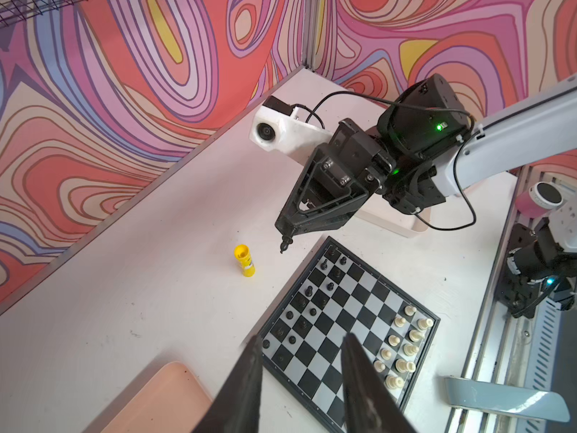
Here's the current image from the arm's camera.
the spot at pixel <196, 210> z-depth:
55.4 cm.
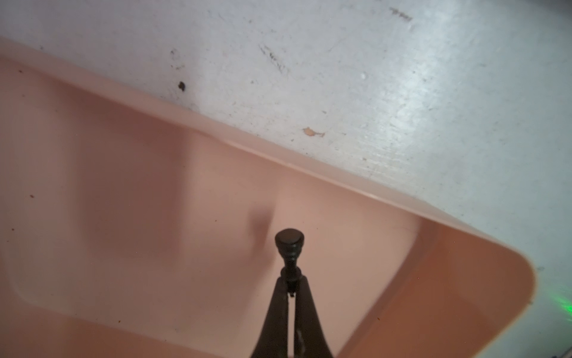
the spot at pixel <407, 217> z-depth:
11.2 cm.
